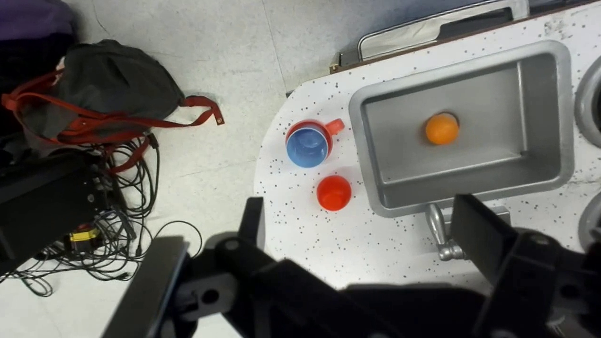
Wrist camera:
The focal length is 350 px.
The segment joining the orange ball near (441, 129) and the grey sink near (490, 102) has a length of 3.1 in.
The camera sees the orange ball near (441, 129) at a depth of 18.5 in.
The vector from the point at (390, 117) to the point at (121, 290) has a length of 50.9 in.
The picture puts the point at (226, 63) at a depth of 39.2 in.
